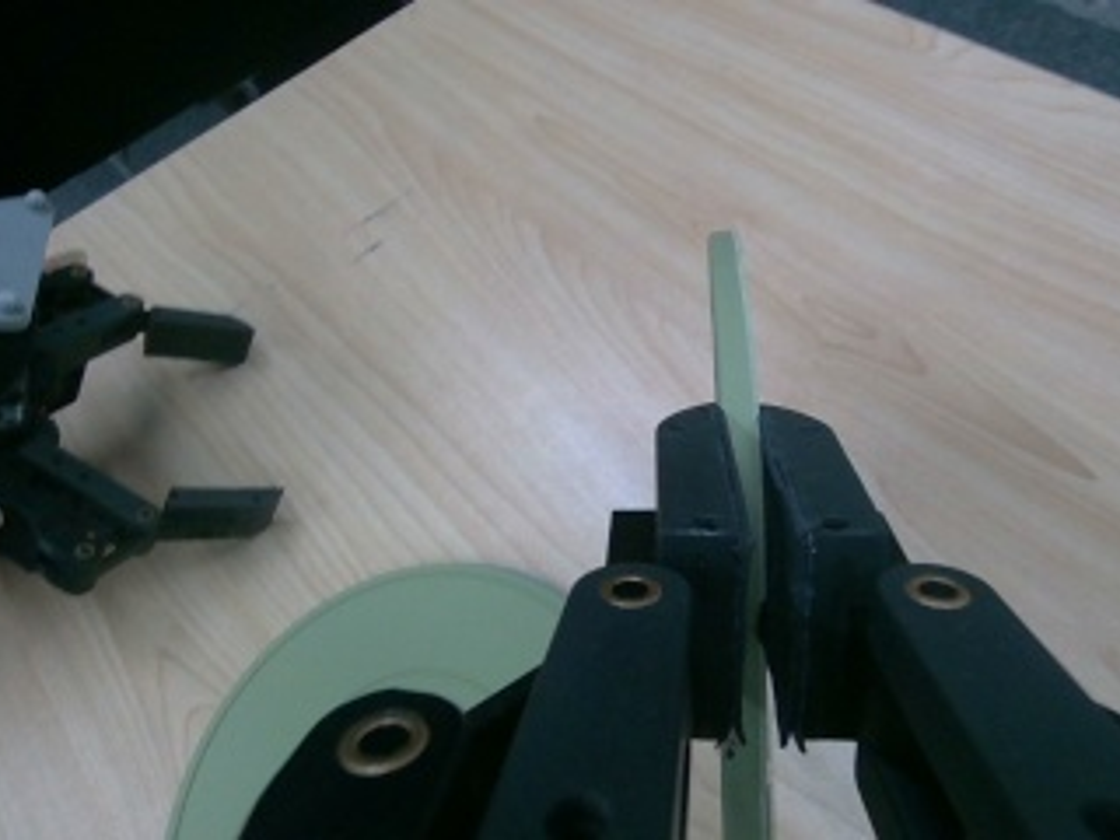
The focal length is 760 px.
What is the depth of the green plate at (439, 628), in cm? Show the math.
True size ~ 12.9 cm
Edges: (191, 768), (534, 579)
Apparent size = sqrt((534 - 191)**2 + (768 - 579)**2) = 392 px
Distance = focal length * true size / apparent size = 760 * 12.9 / 392 = 25.0 cm
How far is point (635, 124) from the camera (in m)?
0.40
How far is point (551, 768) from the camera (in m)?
0.05
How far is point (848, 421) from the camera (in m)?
0.30
